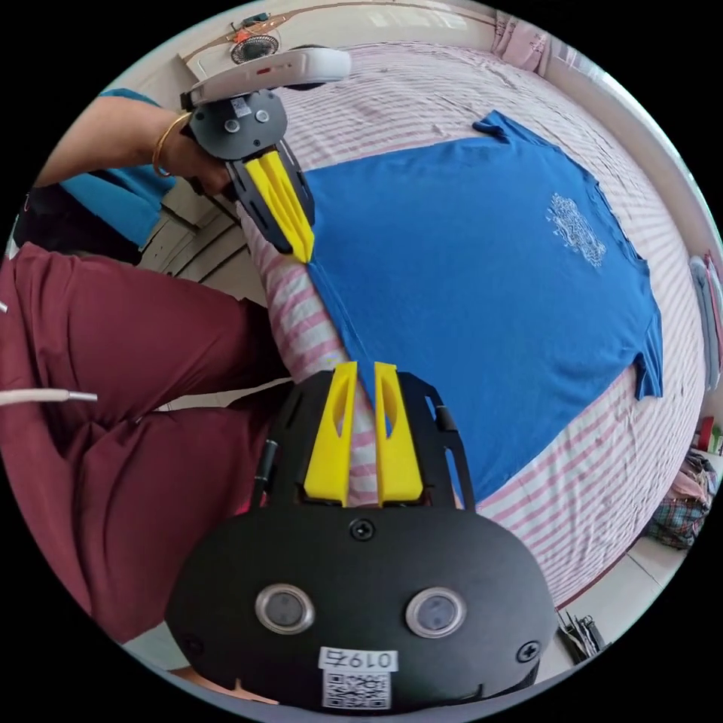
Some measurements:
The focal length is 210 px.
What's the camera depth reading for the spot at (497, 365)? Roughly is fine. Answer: Approximately 23cm
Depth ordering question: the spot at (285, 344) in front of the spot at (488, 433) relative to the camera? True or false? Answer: False
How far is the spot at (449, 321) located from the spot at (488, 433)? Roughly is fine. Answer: Approximately 15cm
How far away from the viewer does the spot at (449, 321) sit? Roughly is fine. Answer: Approximately 24cm
